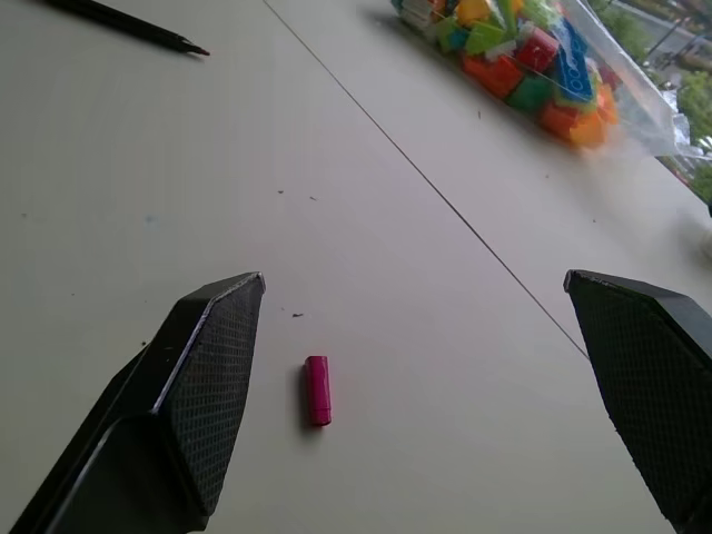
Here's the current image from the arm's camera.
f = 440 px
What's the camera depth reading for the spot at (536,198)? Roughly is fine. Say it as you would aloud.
forty centimetres
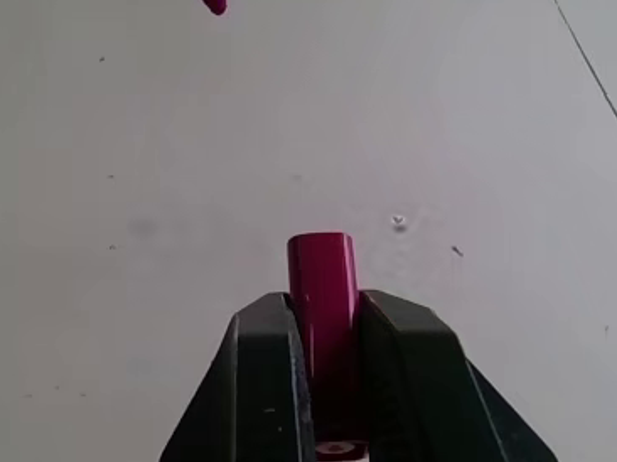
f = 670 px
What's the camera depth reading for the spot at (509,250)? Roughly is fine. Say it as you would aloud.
twenty-two centimetres
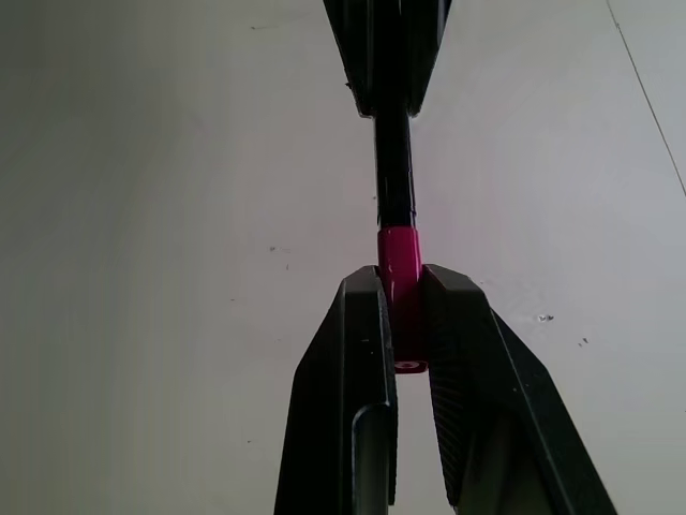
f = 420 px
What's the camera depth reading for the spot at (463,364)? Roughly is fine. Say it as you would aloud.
seven centimetres
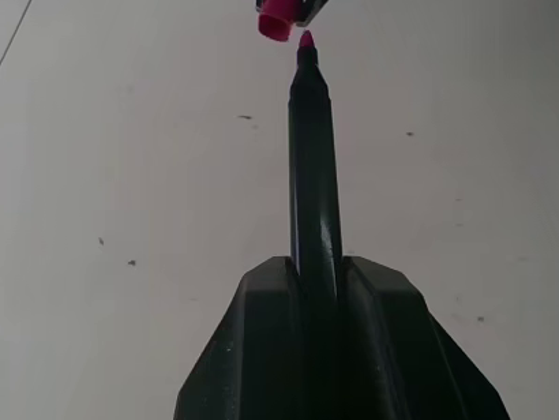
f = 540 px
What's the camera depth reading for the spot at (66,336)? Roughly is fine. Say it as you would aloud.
nineteen centimetres
